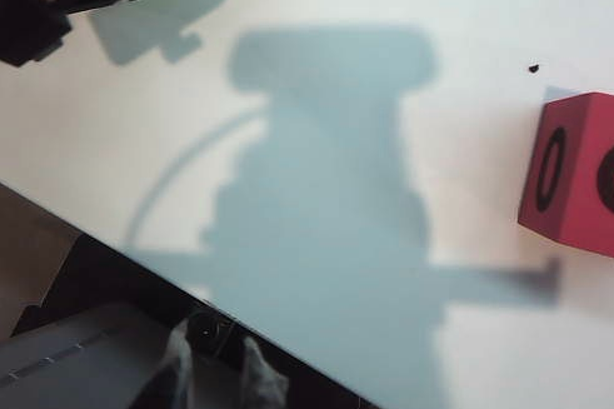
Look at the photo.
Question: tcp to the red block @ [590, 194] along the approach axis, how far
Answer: About 85 mm

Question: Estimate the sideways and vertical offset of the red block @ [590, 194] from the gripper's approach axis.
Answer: Right by 110 mm, then down by 29 mm

